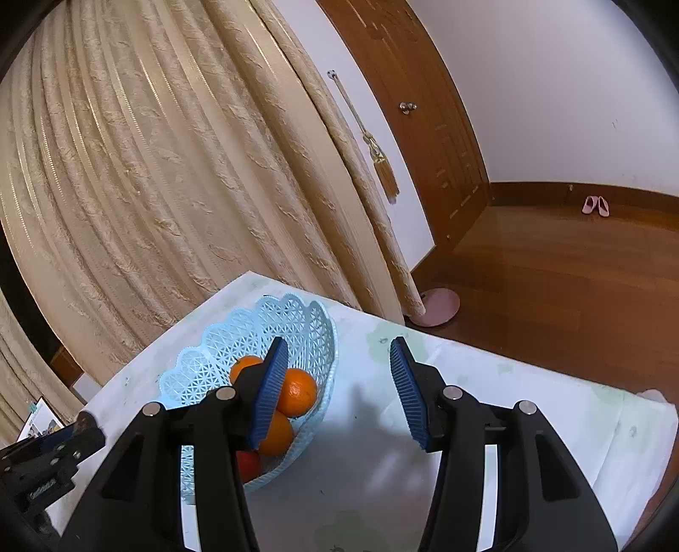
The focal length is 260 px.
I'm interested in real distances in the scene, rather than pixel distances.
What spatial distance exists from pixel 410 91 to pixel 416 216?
79.4 cm

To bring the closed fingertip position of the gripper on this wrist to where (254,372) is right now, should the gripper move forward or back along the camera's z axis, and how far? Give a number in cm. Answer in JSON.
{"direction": "back", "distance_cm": 3.8}

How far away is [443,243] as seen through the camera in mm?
1539

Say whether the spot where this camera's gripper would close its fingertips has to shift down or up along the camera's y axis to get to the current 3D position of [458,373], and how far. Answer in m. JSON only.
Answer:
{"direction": "down", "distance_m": 0.030}

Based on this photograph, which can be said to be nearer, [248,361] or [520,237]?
[248,361]

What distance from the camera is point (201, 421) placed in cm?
6.0

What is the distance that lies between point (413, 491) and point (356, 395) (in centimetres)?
8.9

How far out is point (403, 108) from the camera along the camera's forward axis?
3.926ft

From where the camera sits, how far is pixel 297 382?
17.6cm

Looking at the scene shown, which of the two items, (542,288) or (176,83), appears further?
(542,288)

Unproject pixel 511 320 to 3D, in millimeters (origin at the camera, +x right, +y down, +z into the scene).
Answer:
(804, 194, 994)

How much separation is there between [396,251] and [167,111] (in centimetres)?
98.2

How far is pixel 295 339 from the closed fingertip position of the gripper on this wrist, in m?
0.125

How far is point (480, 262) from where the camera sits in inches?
56.00

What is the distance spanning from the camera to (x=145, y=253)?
2.104ft

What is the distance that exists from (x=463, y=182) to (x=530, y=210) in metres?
0.633

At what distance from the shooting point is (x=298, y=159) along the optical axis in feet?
2.606

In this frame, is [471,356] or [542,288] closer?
[471,356]

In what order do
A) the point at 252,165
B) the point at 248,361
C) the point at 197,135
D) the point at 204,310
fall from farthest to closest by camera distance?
the point at 252,165, the point at 197,135, the point at 204,310, the point at 248,361

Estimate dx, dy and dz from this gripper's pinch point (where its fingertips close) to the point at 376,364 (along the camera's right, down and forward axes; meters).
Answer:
(0.031, 0.033, 0.071)

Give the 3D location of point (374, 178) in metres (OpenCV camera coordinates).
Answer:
(0.175, -0.457, 1.129)

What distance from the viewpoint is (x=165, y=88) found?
1.687ft

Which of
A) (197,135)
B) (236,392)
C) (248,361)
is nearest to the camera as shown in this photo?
(236,392)

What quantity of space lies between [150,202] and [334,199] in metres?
0.581

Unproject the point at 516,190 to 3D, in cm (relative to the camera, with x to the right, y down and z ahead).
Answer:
(152.8, -74.2, 173.8)

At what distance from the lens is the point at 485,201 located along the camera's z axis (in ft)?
6.167

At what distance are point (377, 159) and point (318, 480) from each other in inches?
47.01
